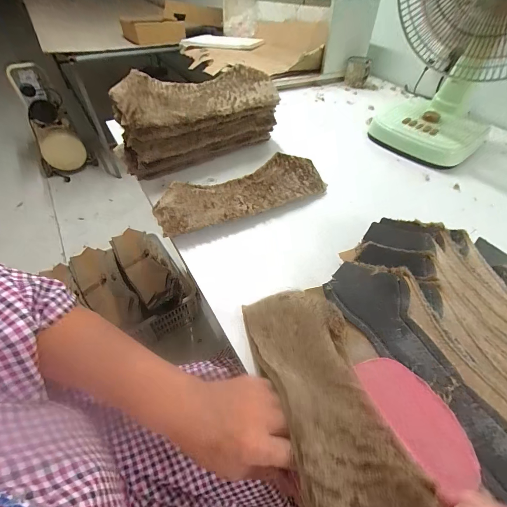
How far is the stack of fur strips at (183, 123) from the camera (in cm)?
58.4
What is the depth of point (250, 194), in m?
0.50
